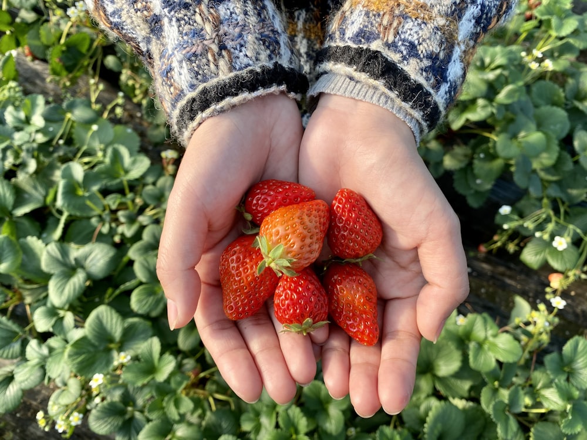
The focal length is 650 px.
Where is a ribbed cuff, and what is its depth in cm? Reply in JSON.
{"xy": [234, 95], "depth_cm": 34.0}
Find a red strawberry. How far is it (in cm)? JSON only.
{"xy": [244, 279], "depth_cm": 32.6}
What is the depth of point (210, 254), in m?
0.351
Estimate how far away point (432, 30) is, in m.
0.341
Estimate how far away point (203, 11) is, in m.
0.340
